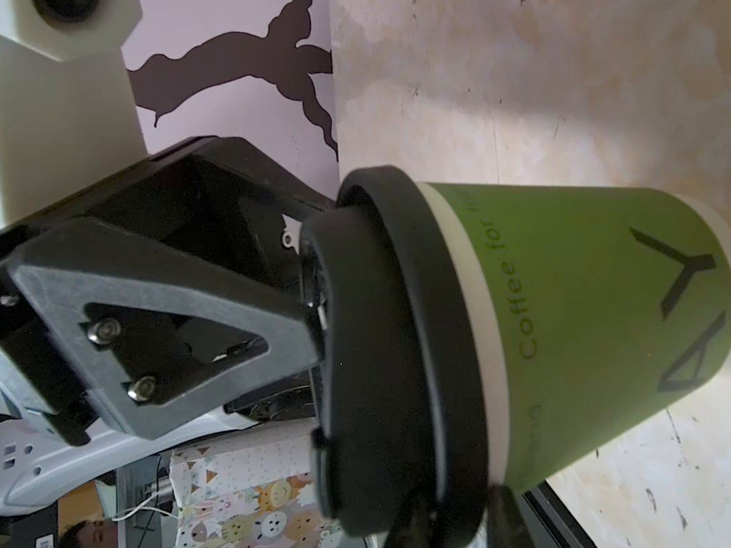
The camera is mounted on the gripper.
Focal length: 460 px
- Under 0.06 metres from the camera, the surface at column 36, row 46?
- Nope
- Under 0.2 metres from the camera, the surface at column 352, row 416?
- Yep
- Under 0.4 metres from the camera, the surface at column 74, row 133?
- Yep
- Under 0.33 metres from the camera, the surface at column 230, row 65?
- Nope
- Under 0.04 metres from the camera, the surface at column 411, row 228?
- Nope
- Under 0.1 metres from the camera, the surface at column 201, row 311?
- Nope
